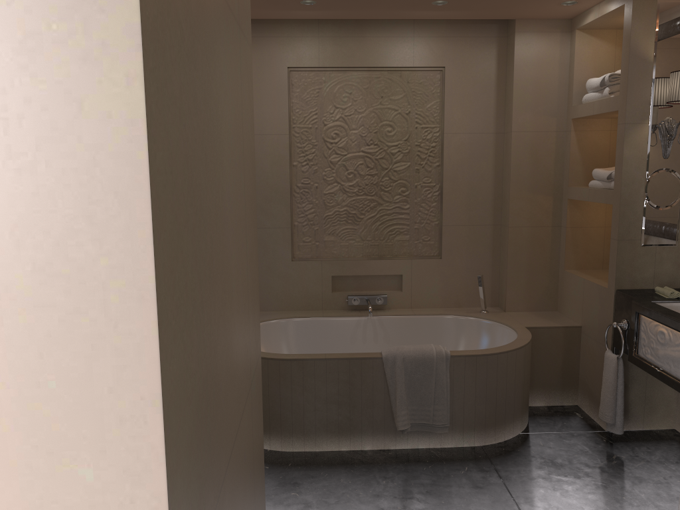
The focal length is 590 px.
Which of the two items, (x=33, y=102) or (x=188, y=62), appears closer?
(x=33, y=102)

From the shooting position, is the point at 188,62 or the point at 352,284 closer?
the point at 188,62

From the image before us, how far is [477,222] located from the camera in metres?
4.18

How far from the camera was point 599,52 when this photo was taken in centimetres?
382

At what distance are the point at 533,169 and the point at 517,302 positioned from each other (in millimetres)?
927

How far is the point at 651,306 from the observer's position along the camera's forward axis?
2.94 meters

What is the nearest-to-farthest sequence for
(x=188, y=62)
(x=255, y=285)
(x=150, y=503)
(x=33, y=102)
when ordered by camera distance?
(x=33, y=102) → (x=150, y=503) → (x=188, y=62) → (x=255, y=285)

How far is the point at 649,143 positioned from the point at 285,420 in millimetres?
2505

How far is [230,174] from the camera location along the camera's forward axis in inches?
33.7

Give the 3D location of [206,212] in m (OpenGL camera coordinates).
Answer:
(-0.15, 0.05, -0.67)

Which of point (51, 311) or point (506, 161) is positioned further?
point (506, 161)

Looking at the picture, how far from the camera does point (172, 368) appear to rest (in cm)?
50

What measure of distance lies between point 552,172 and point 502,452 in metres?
1.90

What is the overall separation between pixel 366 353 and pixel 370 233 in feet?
3.83

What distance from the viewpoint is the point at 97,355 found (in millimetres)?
457

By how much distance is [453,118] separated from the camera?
13.3 ft

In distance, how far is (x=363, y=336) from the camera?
4052mm

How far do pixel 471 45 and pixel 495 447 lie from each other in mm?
2593

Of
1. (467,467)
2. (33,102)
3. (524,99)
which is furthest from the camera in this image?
(524,99)

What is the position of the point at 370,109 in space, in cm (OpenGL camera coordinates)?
(21, 100, -405)

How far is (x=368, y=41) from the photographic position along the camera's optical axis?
3.96m

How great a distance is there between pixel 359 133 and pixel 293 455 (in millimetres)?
2155

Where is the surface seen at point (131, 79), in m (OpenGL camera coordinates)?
(-0.15, 0.13, -0.43)
